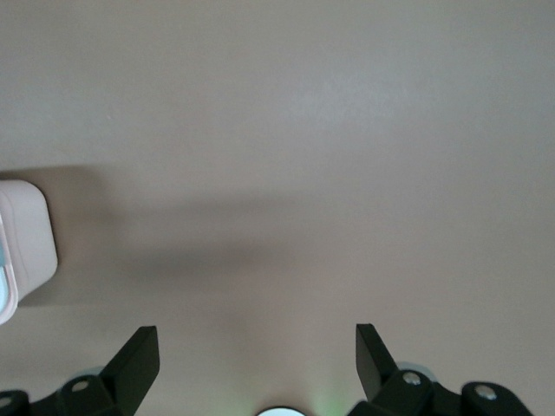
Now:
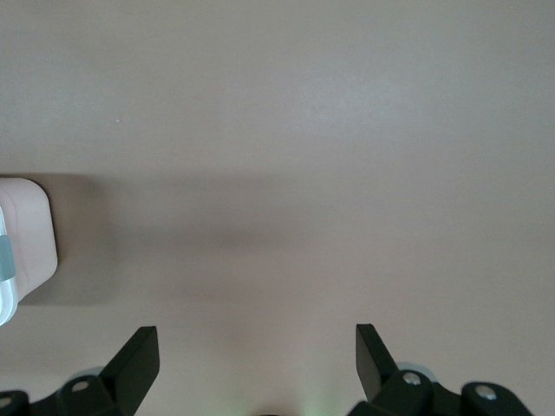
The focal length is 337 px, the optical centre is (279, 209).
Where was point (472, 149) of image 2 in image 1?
[463, 123]
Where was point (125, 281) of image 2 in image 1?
[125, 278]
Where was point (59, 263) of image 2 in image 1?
[59, 263]
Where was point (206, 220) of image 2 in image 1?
[202, 211]
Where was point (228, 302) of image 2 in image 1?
[229, 293]
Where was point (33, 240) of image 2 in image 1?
[31, 239]
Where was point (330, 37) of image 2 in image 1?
[314, 20]
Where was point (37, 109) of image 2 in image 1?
[31, 111]
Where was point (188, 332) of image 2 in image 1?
[191, 326]
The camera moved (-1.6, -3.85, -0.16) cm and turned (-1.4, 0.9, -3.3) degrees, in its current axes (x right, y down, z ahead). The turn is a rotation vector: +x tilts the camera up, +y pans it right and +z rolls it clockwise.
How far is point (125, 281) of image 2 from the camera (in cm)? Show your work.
Match in image 1: (125, 278)
Lens distortion: small
Corrected for the turn = (125, 278) rotated by (1.4, -0.9, 3.3) degrees = (116, 261)
Parallax in y = 261 - 281 = -20 px
Pixels from centre = 261 - 209 = 52 px
Depth = (focal length * move down - pixels from centre * move ahead) / parallax = (337 * (-3.85) - 52 * (-0.16)) / (-20) = (-1297.45 - (-8.32)) / (-20) = -1289.13 / (-20) = 64.5 cm
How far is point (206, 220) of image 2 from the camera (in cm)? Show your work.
Match in image 1: (202, 211)
Lens distortion: small
Corrected for the turn = (202, 211) rotated by (1.4, -0.9, 3.3) degrees = (197, 198)
Parallax in y = 198 - 220 = -22 px
Pixels from centre = 198 - 209 = -11 px
Depth = (focal length * move down - pixels from centre * move ahead) / parallax = (337 * (-3.85) - (-11) * (-0.16)) / (-22) = (-1297.45 - 1.76) / (-22) = -1299.21 / (-22) = 59.1 cm
